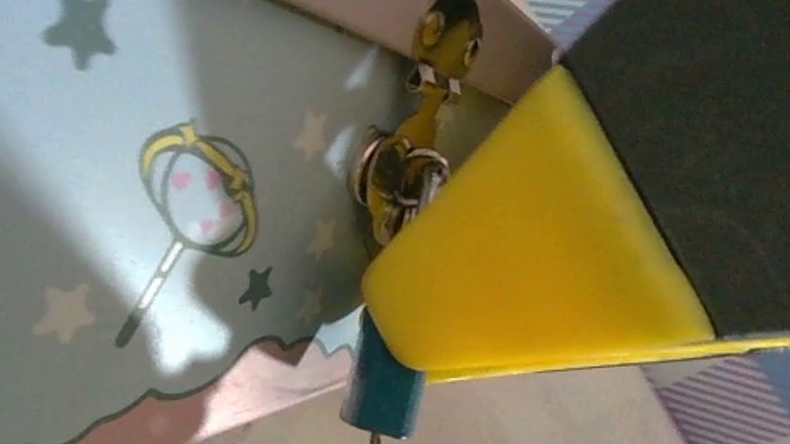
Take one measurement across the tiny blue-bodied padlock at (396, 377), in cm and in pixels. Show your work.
True size: about 1.0 cm
Endpoints: (353, 368), (424, 383)
Apparent size = sqrt((424 - 353)^2 + (383 - 368)^2) = 73 px
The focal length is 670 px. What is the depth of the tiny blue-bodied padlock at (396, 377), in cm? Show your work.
Depth = focal length * true size / apparent size = 670 * 1.0 / 73 = 9.2 cm
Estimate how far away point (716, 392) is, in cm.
63.1
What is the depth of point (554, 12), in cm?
63.2
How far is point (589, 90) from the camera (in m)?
0.074
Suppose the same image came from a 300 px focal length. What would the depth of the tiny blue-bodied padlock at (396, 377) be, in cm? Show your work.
Depth = focal length * true size / apparent size = 300 * 1.0 / 73 = 4.1 cm
